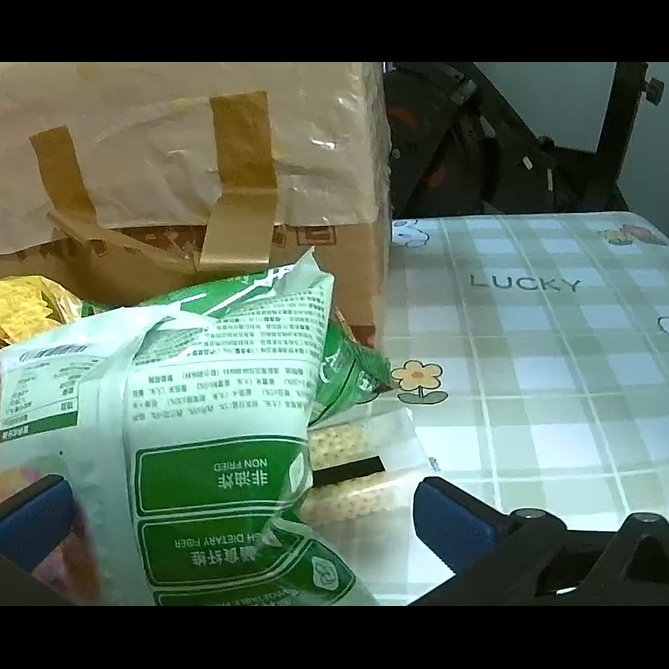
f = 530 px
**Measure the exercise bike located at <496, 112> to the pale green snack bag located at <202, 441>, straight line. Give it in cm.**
121.3 cm.

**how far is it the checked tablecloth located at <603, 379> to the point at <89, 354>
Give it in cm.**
27.3 cm.

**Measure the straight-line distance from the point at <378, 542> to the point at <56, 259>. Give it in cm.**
24.4 cm.

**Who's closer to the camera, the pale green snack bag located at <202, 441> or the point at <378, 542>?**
The pale green snack bag located at <202, 441>.

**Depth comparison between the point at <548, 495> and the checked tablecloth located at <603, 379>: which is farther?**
The checked tablecloth located at <603, 379>.

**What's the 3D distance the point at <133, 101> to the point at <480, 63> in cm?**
141.9 cm.

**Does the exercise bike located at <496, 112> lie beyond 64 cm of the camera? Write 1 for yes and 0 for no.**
1

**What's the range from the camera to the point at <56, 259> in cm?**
29.2 cm.

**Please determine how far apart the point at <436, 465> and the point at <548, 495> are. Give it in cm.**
5.7 cm.

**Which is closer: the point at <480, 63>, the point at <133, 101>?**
The point at <133, 101>.

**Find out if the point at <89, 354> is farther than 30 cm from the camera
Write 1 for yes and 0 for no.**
0

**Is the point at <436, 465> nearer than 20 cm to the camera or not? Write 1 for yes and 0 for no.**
0

